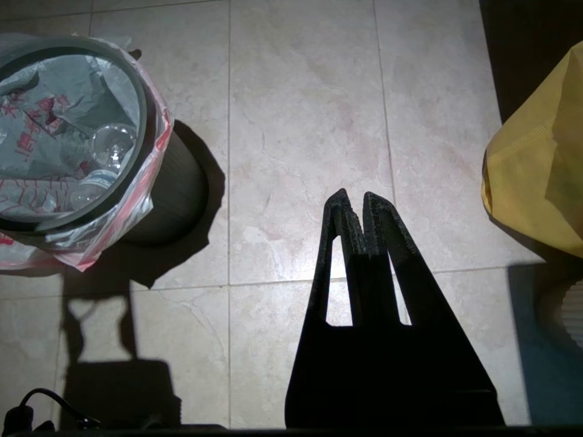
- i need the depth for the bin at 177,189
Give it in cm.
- That's 62.4 centimeters.
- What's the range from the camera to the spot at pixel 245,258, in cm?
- 71.9 centimeters.
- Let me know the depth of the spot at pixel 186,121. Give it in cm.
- That's 79.9 centimeters.
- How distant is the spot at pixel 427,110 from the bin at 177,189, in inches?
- Around 18.7 inches.
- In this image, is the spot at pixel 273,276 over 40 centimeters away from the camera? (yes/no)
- yes
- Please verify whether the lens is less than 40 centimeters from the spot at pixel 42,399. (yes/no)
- no
